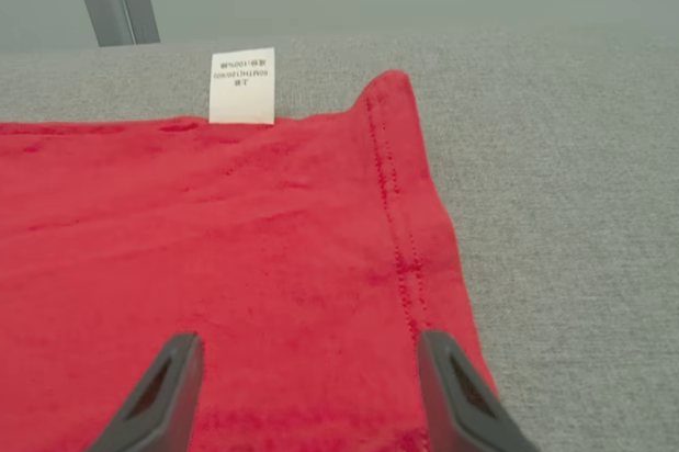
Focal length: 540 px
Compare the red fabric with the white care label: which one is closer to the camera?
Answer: the red fabric
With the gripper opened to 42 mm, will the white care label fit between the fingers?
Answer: yes
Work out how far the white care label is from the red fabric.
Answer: 90 mm
